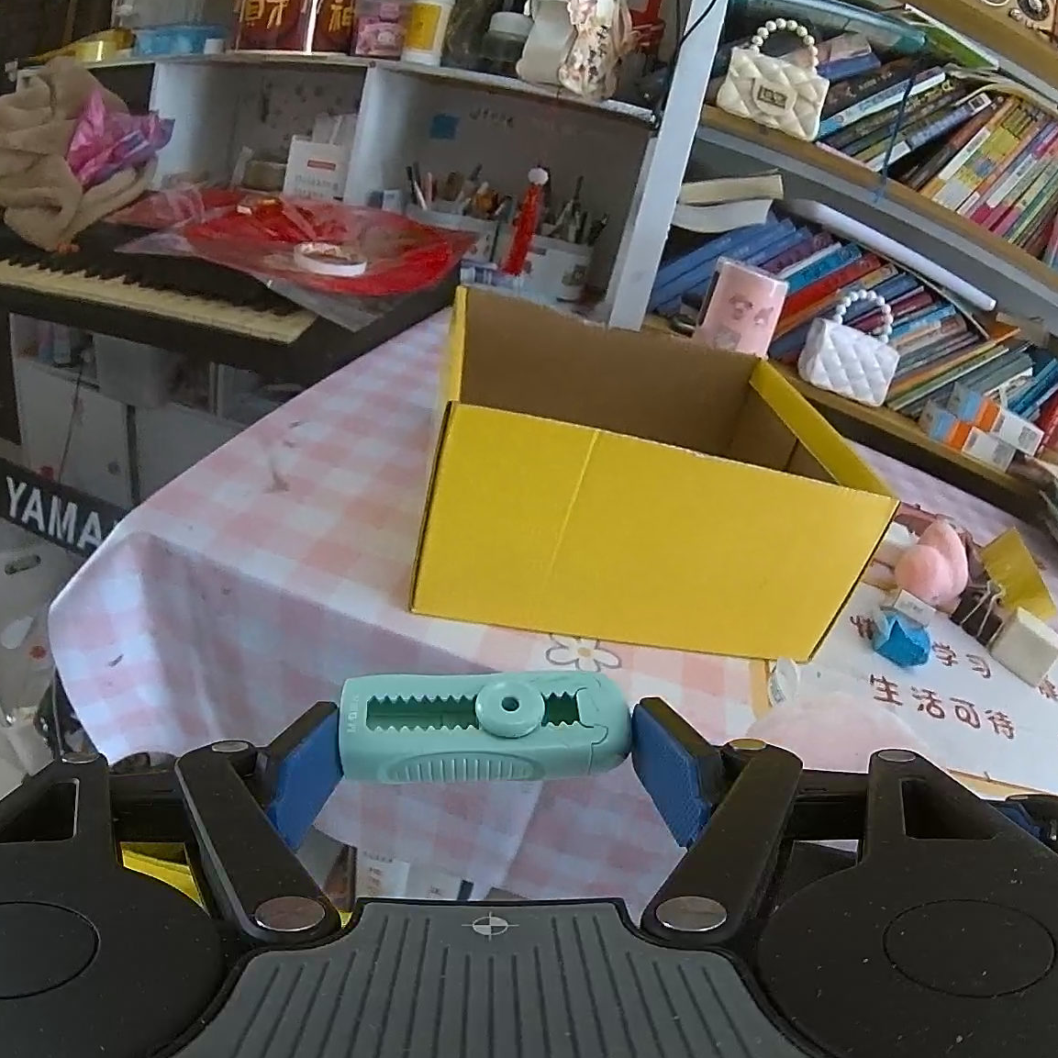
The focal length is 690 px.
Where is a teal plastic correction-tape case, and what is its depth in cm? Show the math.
Location: (483, 728)
Edge pixels: (338, 730), (630, 725)
Apparent span = √((630 − 338)² + (730 − 725)²) = 292 px
Actual span ≈ 5.7 cm
Distance = focal length × actual span ÷ apparent span = 690 × 5.7 ÷ 292 = 13.5 cm
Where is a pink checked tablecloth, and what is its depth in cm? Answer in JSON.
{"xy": [272, 540], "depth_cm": 36.7}
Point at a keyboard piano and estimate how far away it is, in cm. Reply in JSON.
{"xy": [88, 283], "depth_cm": 64.5}
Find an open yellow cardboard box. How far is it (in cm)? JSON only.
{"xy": [639, 512], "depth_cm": 31.2}
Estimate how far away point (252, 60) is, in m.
0.756
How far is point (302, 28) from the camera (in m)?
0.710
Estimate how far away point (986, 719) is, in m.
0.368
